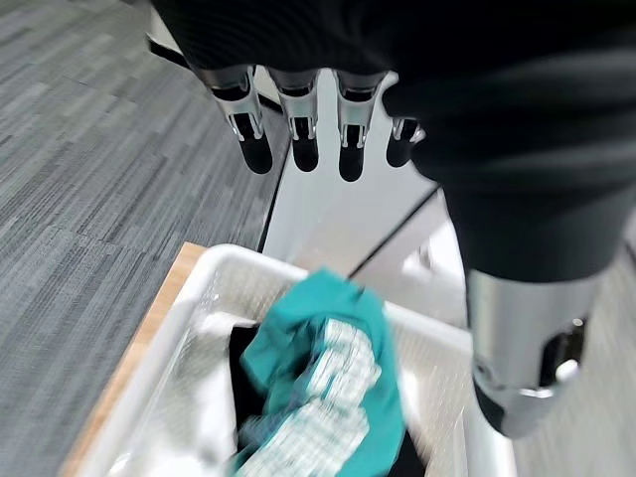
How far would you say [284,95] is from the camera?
13.9 cm

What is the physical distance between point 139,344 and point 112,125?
1217 mm

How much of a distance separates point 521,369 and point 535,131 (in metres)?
0.058

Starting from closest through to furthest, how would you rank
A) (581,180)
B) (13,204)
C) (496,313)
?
(581,180)
(496,313)
(13,204)

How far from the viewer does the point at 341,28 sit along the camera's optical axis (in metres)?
0.060

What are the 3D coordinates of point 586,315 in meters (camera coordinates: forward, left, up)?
(0.066, -0.057, -0.015)

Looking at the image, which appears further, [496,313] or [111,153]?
[111,153]

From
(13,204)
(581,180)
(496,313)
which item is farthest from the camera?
(13,204)

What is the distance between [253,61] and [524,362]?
10.1 cm

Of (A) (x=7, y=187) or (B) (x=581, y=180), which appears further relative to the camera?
(A) (x=7, y=187)

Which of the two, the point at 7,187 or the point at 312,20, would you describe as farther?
the point at 7,187

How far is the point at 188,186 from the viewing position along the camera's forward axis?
1232mm

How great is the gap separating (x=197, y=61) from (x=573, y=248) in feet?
0.326

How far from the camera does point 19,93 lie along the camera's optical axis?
1155 mm

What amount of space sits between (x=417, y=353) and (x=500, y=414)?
365mm

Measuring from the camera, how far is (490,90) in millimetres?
47

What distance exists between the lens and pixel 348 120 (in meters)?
0.149

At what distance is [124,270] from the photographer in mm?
930

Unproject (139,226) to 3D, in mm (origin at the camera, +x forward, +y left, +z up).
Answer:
(1041, 645, 75)

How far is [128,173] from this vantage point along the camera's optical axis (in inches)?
45.32

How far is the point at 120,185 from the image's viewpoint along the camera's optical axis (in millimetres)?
1103

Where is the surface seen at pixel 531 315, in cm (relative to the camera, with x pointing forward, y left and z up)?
(6.7, -4.5, -1.5)
